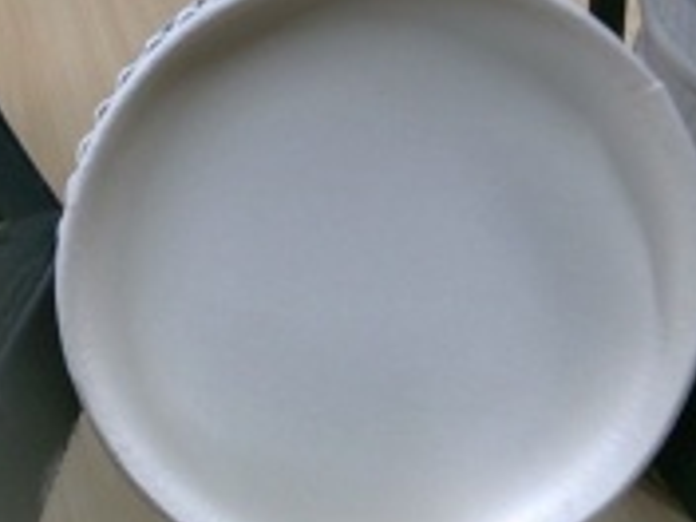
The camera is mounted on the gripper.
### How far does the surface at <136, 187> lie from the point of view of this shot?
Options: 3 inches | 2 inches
3 inches

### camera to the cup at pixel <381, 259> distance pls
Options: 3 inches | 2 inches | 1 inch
3 inches

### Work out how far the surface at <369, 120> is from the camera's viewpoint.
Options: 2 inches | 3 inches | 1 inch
3 inches

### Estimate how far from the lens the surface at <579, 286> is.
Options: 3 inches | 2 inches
3 inches

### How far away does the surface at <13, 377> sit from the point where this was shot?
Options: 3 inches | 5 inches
3 inches

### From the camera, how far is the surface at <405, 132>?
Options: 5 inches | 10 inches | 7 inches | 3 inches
3 inches

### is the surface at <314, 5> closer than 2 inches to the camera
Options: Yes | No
No

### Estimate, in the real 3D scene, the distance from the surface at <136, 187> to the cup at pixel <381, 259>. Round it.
1 inch.

